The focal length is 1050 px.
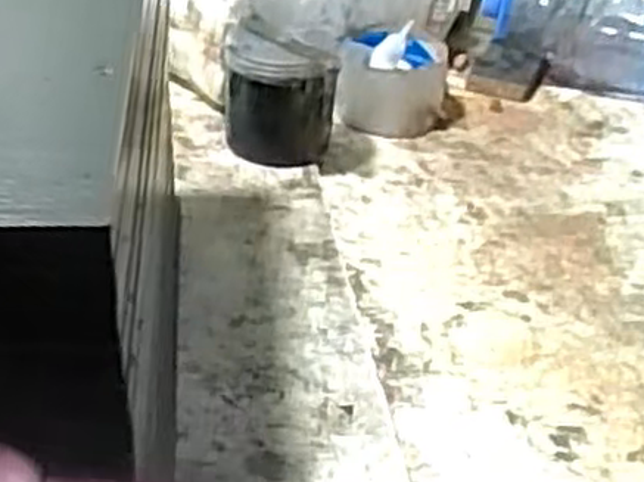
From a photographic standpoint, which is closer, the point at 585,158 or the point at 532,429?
the point at 532,429

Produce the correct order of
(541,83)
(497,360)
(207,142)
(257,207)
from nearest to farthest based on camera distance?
1. (497,360)
2. (257,207)
3. (207,142)
4. (541,83)

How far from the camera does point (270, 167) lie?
748 mm

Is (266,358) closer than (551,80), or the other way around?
(266,358)

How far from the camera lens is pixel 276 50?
736 mm

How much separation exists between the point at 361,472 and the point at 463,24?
570mm

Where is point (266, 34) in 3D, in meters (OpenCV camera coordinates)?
(-0.040, -0.146, 0.757)

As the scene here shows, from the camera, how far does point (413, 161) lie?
2.624ft

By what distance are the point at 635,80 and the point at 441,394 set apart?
0.440 meters

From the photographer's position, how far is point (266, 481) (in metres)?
0.488

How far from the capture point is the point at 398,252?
0.688m

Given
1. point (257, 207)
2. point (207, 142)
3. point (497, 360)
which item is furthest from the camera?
point (207, 142)

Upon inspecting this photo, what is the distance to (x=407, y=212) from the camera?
2.404 ft

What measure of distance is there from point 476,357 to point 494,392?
0.032 m

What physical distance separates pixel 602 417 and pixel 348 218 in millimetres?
236

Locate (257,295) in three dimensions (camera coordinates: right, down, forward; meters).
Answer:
(-0.038, 0.032, 0.616)

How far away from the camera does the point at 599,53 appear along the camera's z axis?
90.2 centimetres

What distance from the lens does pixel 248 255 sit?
2.137 ft

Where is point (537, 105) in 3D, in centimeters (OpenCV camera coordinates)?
(17.6, -11.1, 88.0)

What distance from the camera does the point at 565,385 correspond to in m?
0.583

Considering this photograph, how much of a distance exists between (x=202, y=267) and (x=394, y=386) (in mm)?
145

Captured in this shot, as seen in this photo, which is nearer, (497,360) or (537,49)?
(497,360)

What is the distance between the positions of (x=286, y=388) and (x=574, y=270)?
0.768 feet
